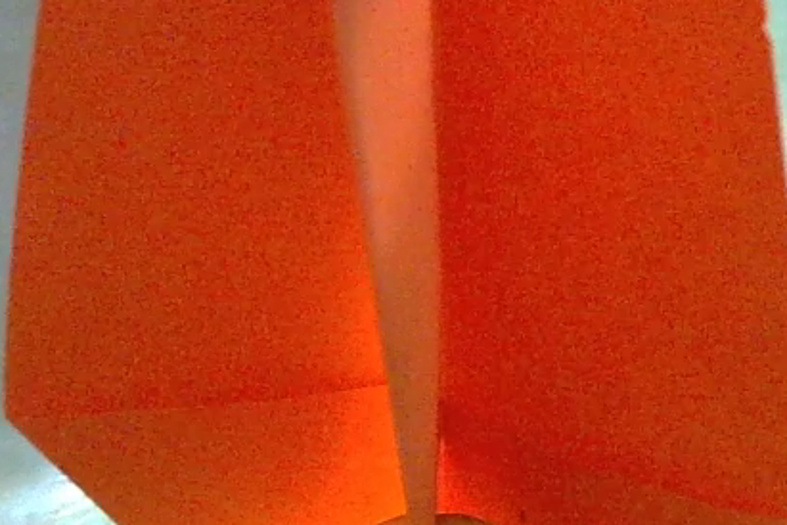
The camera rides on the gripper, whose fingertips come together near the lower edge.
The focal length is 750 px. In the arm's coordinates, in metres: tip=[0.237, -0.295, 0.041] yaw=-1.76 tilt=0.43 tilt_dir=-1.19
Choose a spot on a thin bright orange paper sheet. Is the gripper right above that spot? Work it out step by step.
Thin bright orange paper sheet: at (314, 156)
Spot straight below the gripper: (368, 408)
Gap right in the image ≈ -0.014 m
Gap up in the image ≈ 0.044 m
Image right, in the arm's axes = (cos(yaw), sin(yaw)) = (cos(-1.76), sin(-1.76)) = (-0.188, -0.982)
Image up, in the arm's axes = (-sin(yaw), cos(yaw)) = (0.982, -0.188)
Move = gap right * image right + gap up * image up = -0.014 * (-0.188, -0.982) + 0.044 * (0.982, -0.188) = (0.046, 0.005) m
Target = tip + move = (0.237, -0.295) + (0.046, 0.005) = (0.283, -0.290) m
Length of the move = sqrt(0.046^2 + 0.005^2) = 0.046 m
Lined up (within 0.02 m)? 0.046 >= 0.02, so no
